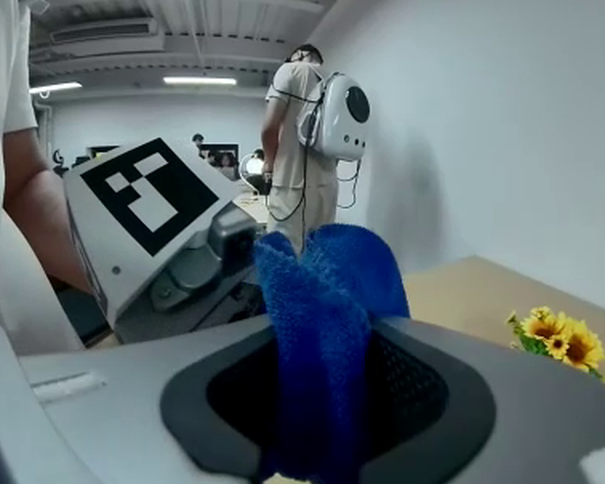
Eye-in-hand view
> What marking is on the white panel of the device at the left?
A black-and-white square marker pattern
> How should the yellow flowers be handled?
Hold them gently by the stems so the petals aren't crushed or pulled off.
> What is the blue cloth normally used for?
It is normally used for wiping or drying things.
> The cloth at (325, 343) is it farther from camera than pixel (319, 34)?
no
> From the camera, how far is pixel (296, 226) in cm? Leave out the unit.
124.6
